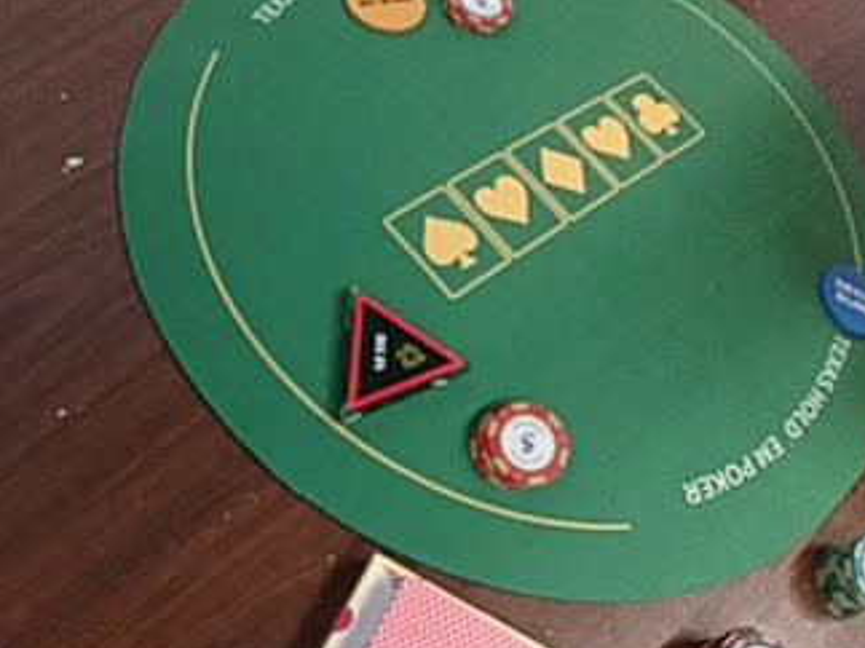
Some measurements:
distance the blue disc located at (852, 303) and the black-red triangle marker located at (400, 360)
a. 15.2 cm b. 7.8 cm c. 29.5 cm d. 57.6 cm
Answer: c
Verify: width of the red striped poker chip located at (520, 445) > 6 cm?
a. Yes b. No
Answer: b
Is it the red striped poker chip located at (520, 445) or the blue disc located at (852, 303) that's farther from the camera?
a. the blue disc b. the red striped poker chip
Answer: a
